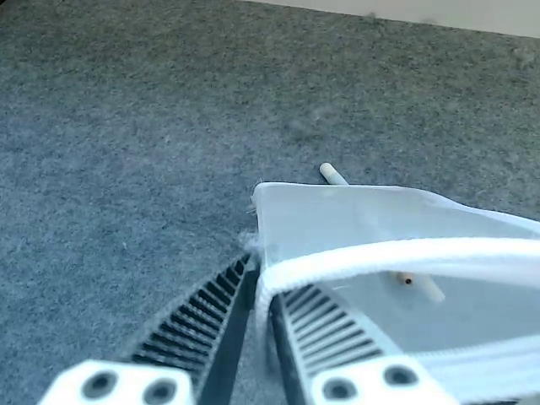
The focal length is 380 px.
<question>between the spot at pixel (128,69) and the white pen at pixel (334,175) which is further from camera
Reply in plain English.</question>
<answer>My answer is the spot at pixel (128,69).</answer>
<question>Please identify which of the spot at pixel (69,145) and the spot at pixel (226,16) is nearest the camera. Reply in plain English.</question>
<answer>Pretty sure it's the spot at pixel (69,145).</answer>
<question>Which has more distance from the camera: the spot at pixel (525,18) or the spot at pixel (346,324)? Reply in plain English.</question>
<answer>The spot at pixel (525,18) is more distant.</answer>
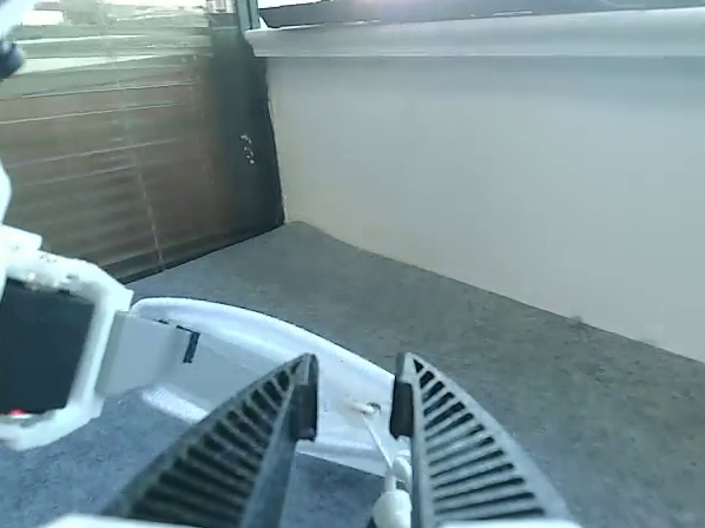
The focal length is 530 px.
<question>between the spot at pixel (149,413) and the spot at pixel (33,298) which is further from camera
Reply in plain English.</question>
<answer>My answer is the spot at pixel (149,413).</answer>
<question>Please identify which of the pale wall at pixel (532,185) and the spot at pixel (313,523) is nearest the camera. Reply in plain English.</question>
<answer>Pretty sure it's the spot at pixel (313,523).</answer>
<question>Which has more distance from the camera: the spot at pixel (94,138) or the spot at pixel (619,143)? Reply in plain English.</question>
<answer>The spot at pixel (94,138) is more distant.</answer>
